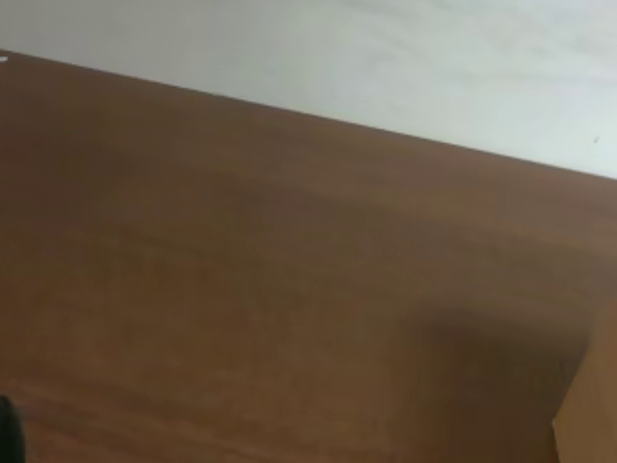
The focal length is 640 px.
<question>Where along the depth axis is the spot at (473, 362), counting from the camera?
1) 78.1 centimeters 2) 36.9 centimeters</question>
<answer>2)</answer>
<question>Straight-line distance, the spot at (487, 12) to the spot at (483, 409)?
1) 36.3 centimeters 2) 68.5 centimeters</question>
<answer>1)</answer>
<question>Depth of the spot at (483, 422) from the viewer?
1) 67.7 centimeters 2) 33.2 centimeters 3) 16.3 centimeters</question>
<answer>2)</answer>
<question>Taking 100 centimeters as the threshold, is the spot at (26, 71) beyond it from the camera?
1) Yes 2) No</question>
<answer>2)</answer>
